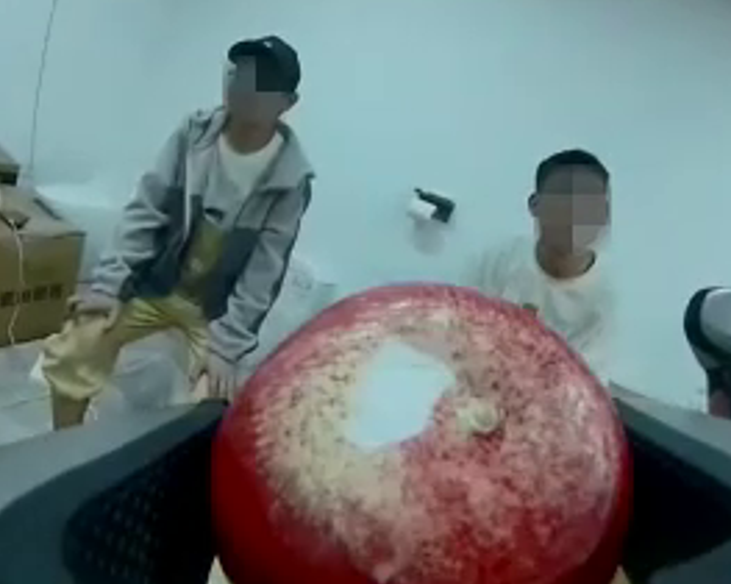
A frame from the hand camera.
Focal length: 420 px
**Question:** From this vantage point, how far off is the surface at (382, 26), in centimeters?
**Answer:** 177.9cm

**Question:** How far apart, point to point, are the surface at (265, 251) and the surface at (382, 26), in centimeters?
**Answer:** 138.2cm

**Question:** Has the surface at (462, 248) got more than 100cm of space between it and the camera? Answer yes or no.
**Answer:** Yes

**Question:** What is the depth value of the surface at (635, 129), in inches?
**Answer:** 56.7in

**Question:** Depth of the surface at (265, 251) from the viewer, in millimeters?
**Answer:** 1139mm

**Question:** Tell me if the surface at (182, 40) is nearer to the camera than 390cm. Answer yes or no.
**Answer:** Yes

